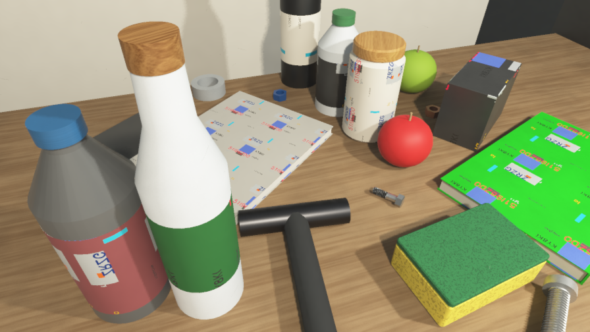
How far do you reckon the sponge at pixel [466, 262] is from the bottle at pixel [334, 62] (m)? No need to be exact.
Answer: 0.30m or so.
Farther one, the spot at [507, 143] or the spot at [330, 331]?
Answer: The spot at [507, 143] sits farther back.
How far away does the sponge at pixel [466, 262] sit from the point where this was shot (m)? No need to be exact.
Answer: Roughly 0.32m.
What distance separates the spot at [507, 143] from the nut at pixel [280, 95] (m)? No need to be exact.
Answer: Roughly 0.31m.
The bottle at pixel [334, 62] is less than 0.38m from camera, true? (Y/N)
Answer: N
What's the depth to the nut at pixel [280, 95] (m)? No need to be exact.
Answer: It's about 0.58m away.
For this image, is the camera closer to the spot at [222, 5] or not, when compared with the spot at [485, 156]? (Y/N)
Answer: N
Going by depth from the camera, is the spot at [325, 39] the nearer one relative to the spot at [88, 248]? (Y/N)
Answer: N
